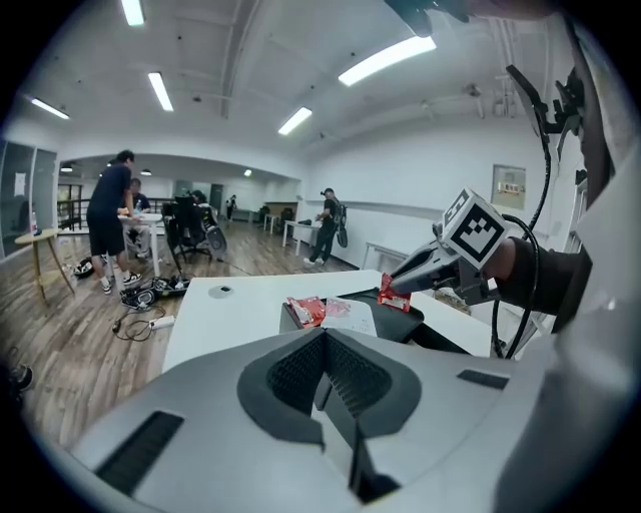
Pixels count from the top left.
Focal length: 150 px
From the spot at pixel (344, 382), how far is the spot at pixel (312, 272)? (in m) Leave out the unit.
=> 2.69
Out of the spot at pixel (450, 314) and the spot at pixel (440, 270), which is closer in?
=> spot at pixel (440, 270)
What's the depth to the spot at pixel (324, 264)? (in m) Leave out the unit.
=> 3.26
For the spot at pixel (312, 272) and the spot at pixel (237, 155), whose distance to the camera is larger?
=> spot at pixel (237, 155)
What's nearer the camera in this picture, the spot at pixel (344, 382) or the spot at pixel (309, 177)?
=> spot at pixel (344, 382)
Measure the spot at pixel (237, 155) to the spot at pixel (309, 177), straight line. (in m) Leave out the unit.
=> 2.21
